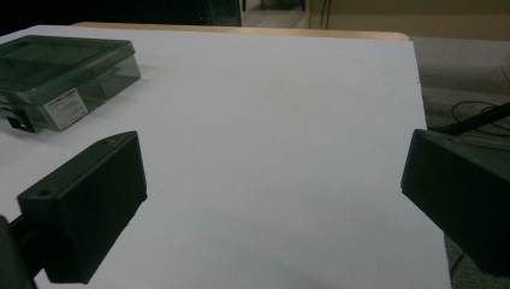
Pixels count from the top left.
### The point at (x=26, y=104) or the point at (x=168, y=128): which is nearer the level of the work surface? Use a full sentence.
The one that's lower is the point at (x=168, y=128).

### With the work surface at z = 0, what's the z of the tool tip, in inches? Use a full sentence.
The fingertips are 2.5 in off the work surface.

